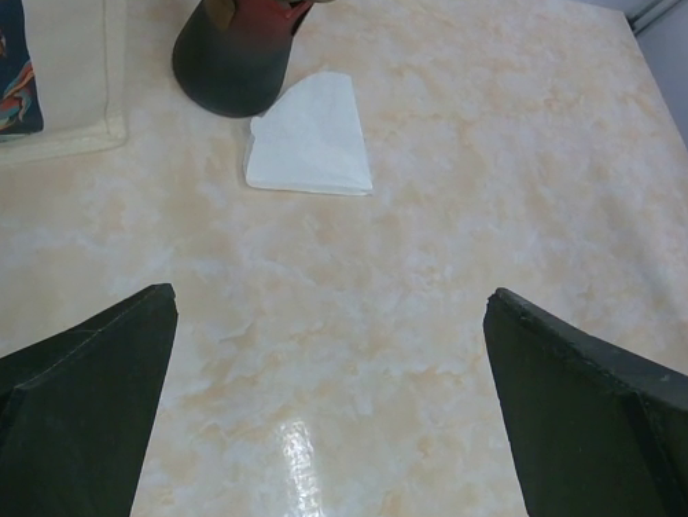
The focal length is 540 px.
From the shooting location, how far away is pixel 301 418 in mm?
367

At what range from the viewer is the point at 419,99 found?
1.716 feet

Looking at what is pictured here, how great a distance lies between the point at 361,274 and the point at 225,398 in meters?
0.143

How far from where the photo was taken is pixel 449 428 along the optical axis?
1.366ft

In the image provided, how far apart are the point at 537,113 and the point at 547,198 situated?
0.359 feet

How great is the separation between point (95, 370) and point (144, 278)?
265 mm

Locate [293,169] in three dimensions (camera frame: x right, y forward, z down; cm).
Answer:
(-4.1, 42.4, -7.1)

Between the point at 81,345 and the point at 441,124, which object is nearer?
the point at 81,345

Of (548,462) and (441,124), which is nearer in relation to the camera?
(548,462)

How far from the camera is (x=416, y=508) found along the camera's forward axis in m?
0.383

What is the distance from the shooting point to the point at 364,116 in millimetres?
483

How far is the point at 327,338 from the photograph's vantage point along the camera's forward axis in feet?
1.297

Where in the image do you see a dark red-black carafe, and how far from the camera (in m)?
(236, 47), 0.361 m

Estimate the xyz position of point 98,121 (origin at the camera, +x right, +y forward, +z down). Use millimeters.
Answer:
(-169, 357, -94)

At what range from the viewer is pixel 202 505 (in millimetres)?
323

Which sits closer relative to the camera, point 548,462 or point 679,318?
point 548,462

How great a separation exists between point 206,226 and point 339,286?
0.361ft

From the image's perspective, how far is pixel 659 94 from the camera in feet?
2.426
